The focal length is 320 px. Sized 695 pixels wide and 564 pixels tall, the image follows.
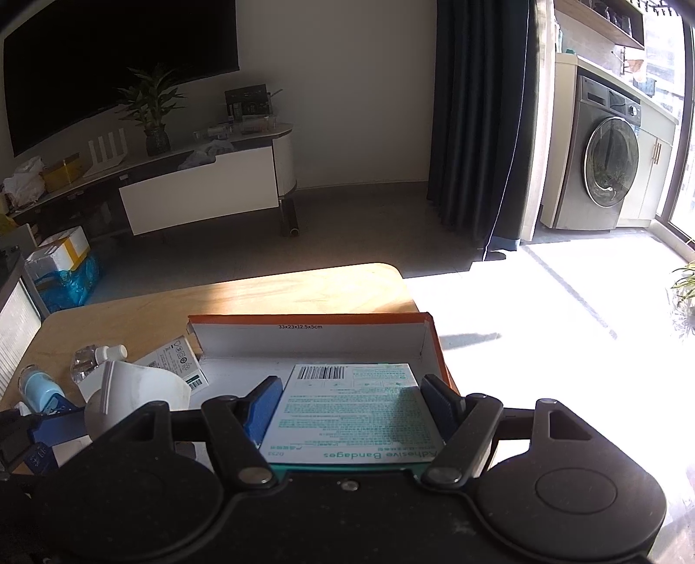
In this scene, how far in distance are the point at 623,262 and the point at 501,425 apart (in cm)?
172.9

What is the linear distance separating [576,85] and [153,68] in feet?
5.91

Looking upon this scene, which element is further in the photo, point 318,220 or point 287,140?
point 318,220

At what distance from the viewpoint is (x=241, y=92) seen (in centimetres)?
110.1

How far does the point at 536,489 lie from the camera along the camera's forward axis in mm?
47

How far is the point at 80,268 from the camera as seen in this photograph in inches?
38.28

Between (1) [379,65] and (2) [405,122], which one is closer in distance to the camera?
(1) [379,65]

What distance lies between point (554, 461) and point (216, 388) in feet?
0.91

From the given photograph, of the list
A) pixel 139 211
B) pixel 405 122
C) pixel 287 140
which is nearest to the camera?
pixel 139 211

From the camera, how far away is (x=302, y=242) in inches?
49.59

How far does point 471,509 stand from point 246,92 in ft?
4.84

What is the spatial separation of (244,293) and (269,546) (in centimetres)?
37.3

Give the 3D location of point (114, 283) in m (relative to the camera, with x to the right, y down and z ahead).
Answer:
(-0.989, -0.091, 1.105)

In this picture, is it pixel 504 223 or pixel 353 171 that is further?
pixel 353 171

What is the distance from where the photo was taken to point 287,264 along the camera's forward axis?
1.15 meters

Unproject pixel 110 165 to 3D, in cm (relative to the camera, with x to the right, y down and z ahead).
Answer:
(-107.4, -62.8, 106.5)

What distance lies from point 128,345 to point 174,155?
96.3cm

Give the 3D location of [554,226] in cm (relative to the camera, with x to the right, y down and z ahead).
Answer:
(99.6, -38.2, 132.6)

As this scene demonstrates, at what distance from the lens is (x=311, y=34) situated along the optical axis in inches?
40.11

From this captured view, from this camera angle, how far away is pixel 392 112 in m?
1.30

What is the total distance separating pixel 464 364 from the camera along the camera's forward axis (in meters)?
0.78

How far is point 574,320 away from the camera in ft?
2.92

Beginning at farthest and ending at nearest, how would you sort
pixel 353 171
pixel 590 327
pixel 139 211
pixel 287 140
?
1. pixel 353 171
2. pixel 287 140
3. pixel 139 211
4. pixel 590 327
